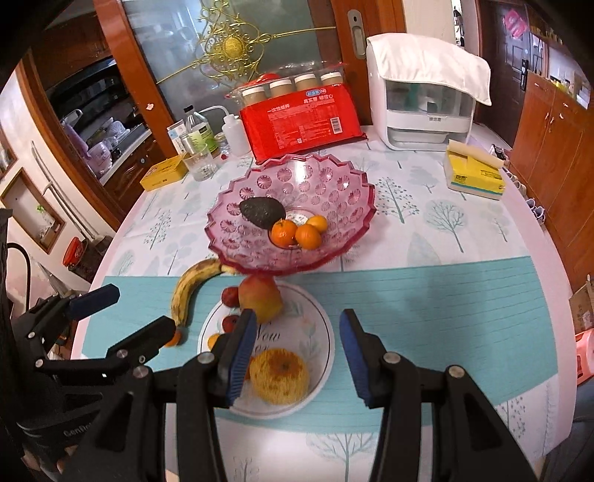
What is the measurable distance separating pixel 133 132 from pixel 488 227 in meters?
2.08

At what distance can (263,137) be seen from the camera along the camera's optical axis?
488mm

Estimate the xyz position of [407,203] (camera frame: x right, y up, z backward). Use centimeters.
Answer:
(20.4, 9.6, -38.1)

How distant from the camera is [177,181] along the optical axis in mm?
620

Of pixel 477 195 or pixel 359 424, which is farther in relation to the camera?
pixel 477 195

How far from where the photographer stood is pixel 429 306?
27.1cm

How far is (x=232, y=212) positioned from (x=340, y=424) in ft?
1.23

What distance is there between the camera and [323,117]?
1.549ft

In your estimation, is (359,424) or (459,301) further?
(459,301)

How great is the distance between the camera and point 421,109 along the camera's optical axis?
0.37 meters

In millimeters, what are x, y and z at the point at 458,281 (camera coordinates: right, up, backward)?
(242, -40, -278)

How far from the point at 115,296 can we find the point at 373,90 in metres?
0.61

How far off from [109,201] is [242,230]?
1.27m

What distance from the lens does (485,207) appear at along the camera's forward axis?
33.7cm

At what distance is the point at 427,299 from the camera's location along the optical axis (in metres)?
0.28

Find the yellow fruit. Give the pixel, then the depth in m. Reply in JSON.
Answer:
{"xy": [279, 376], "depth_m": 0.210}

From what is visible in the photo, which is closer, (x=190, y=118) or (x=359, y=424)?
(x=359, y=424)

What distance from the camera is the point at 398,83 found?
336 millimetres
